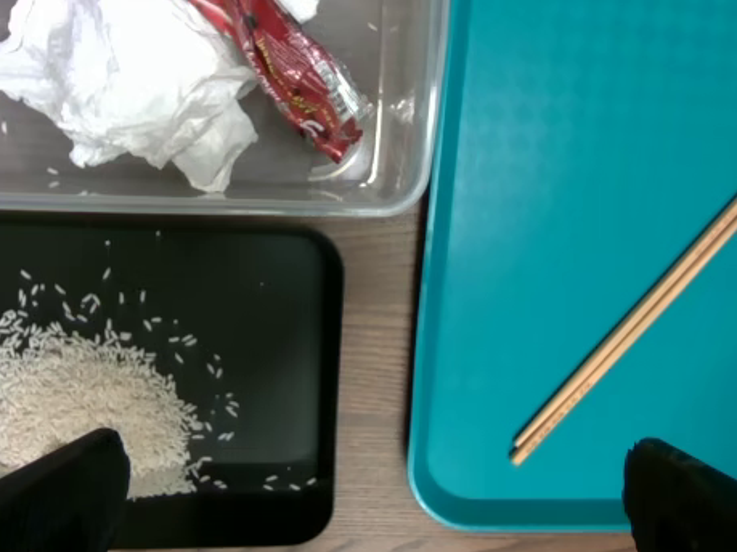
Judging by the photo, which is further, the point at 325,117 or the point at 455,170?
the point at 455,170

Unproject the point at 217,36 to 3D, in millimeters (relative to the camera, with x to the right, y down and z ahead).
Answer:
(-72, -114, 248)

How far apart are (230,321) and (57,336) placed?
0.100 meters

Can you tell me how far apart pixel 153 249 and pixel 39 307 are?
0.074m

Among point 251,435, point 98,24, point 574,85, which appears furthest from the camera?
point 251,435

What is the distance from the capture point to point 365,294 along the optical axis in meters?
0.322

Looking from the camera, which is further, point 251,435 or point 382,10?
point 251,435

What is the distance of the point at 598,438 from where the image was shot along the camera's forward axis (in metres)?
0.351

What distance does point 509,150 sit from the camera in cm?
31.3

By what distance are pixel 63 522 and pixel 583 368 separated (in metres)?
0.323

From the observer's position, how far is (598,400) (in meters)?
0.346

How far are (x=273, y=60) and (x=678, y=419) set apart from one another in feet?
1.137

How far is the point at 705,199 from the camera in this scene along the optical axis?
0.329 metres

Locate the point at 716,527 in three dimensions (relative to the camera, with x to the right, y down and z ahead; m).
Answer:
(0.048, 0.035, 0.070)

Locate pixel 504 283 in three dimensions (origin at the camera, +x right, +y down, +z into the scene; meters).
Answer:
(0.086, 0.005, 0.327)

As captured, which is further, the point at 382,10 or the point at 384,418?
the point at 384,418

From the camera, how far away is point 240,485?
336mm

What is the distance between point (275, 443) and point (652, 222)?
27.9cm

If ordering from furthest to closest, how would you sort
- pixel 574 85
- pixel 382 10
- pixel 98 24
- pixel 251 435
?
pixel 251 435
pixel 574 85
pixel 382 10
pixel 98 24

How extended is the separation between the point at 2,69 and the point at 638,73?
0.354m

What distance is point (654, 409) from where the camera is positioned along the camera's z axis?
35.1 cm

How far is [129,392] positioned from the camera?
317 millimetres

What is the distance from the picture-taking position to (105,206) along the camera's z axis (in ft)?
0.803
